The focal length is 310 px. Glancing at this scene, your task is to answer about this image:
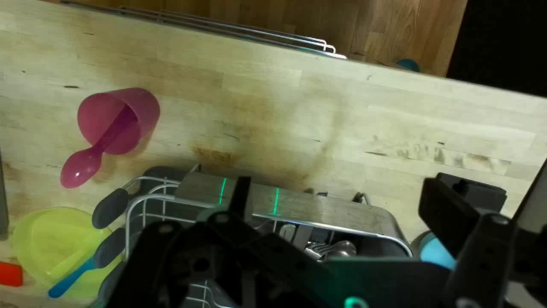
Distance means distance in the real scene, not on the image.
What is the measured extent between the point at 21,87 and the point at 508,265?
57.0 cm

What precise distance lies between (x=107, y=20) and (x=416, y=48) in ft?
3.810

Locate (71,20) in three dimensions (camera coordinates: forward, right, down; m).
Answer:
(0.406, -0.264, -0.174)

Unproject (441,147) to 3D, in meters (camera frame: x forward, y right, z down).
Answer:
(0.444, 0.234, -0.011)

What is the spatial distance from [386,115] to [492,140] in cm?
15.3

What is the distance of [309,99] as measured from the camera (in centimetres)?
42.9

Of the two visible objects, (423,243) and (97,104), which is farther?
(423,243)

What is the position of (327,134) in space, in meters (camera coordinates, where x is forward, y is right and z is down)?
(0.447, 0.074, -0.030)

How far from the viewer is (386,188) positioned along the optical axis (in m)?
0.475

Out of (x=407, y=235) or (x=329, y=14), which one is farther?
(x=329, y=14)

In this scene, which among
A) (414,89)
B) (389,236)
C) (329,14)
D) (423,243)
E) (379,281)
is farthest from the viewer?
(329,14)

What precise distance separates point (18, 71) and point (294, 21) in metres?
0.990

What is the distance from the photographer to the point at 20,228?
0.541 metres

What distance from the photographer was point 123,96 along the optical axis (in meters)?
0.373

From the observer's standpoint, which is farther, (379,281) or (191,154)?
(191,154)

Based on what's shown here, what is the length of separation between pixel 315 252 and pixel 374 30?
3.406 ft

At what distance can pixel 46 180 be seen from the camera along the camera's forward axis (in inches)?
19.88

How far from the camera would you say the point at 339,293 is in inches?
2.85

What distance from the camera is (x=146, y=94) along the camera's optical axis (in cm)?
42.2

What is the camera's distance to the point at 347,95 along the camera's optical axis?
1.388 feet

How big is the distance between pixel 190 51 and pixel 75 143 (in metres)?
0.235

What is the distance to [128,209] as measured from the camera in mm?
372

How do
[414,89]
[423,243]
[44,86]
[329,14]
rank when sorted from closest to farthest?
[414,89]
[44,86]
[423,243]
[329,14]
